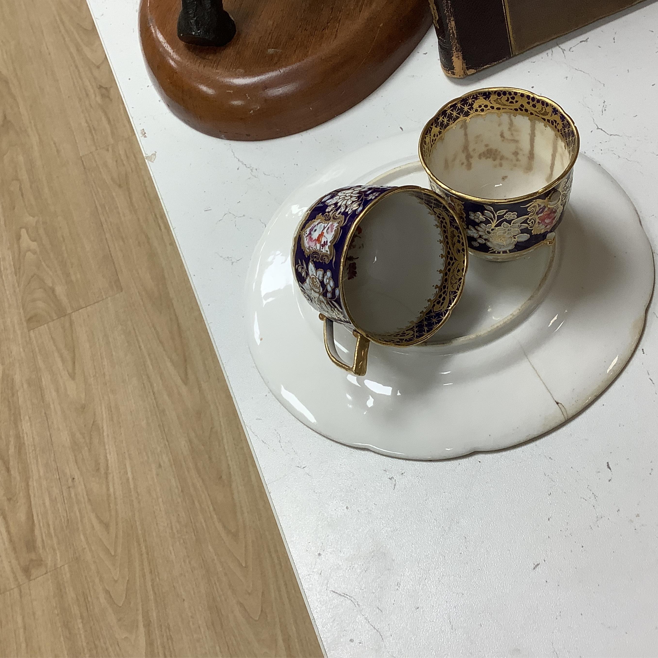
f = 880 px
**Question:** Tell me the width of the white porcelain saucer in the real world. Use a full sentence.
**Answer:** The white porcelain saucer measures 21.1 cm across.

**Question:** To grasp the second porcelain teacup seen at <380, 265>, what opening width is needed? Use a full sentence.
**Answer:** The real-world width of the second porcelain teacup seen at <380, 265> is close to 8.9 cm.

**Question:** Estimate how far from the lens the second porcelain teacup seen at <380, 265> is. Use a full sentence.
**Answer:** In camera coordinates, the second porcelain teacup seen at <380, 265> has a depth of 46.4 cm.

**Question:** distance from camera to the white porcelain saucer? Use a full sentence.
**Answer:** The white porcelain saucer lies at roughly 45.9 cm from the camera.

